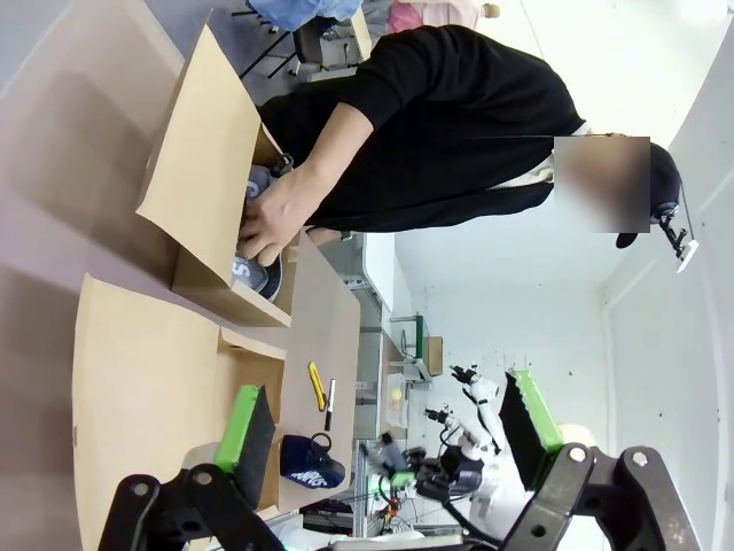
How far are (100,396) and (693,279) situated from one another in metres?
3.29

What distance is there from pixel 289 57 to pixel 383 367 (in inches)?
79.84

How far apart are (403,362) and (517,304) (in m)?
1.76

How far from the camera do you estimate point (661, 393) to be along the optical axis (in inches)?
102.40

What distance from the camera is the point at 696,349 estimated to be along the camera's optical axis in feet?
7.32

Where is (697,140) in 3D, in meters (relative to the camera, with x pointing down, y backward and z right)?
(-1.010, -2.178, 2.377)

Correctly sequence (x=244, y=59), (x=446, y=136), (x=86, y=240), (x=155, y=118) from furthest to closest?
(x=244, y=59) > (x=446, y=136) > (x=155, y=118) > (x=86, y=240)

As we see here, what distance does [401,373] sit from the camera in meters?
2.55

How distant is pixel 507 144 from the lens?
0.74m

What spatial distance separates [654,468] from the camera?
0.08 m

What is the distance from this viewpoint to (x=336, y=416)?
105.4 centimetres

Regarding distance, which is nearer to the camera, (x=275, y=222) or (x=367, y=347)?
(x=275, y=222)

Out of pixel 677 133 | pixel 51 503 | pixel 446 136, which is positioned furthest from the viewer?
pixel 677 133

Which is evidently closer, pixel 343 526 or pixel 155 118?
pixel 155 118

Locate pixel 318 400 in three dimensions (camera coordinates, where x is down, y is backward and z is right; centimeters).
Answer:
(26.1, -88.9, -10.6)

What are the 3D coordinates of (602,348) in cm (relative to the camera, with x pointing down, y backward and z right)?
(63.2, -347.1, 223.5)

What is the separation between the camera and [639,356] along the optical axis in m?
3.00

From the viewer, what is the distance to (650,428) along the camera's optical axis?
2.66 meters

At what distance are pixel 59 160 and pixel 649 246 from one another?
3778 millimetres

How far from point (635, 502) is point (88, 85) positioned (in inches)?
19.43

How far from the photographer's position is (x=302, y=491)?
0.81 metres

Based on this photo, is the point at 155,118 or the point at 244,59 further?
the point at 244,59

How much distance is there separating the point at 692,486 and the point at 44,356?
331.5 cm
